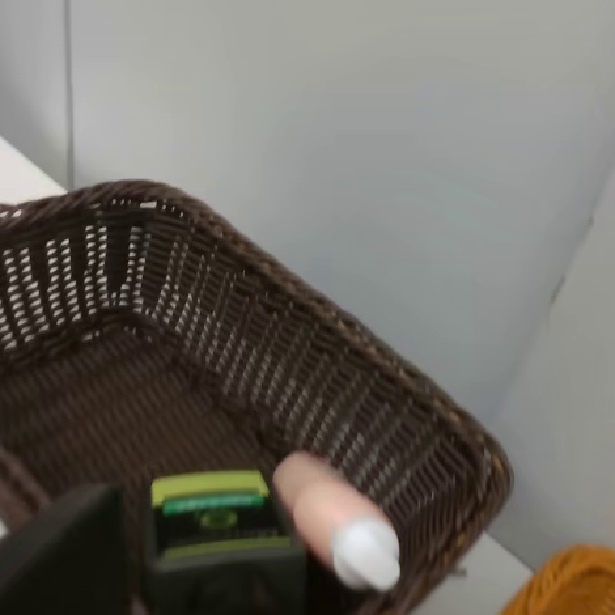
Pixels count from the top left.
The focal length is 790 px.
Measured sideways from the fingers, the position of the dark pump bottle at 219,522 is 9.0cm left.
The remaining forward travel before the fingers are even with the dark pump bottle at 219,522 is 18.9cm.
